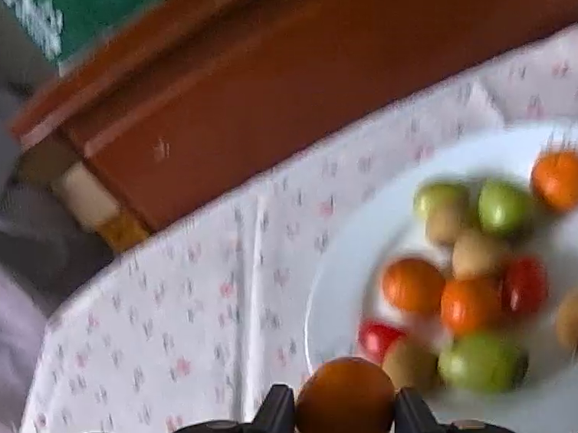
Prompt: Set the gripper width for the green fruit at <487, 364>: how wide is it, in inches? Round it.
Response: It measures about 1 inch.

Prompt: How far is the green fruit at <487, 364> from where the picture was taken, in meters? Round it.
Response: That's 0.22 meters.

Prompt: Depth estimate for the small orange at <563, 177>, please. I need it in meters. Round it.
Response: 0.26 meters, roughly.

